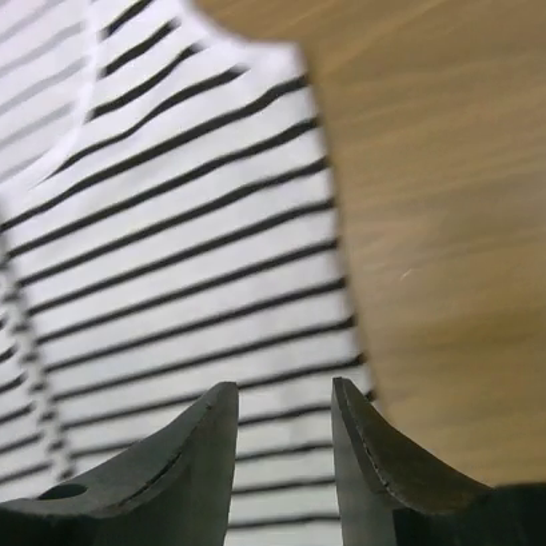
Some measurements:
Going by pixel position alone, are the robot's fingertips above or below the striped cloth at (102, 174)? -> Below.
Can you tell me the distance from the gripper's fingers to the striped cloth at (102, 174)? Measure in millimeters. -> Roughly 198 mm.
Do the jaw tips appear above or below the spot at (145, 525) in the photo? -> Above.
